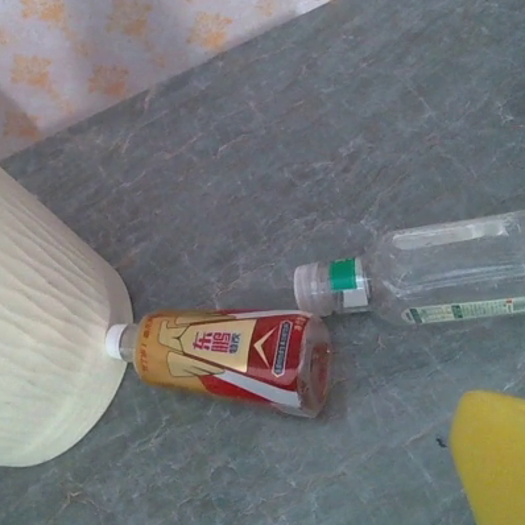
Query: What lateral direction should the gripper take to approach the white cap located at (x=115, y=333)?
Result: left
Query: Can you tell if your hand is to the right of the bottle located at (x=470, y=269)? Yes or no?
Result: No.
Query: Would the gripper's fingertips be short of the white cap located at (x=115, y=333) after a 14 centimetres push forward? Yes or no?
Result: Yes.
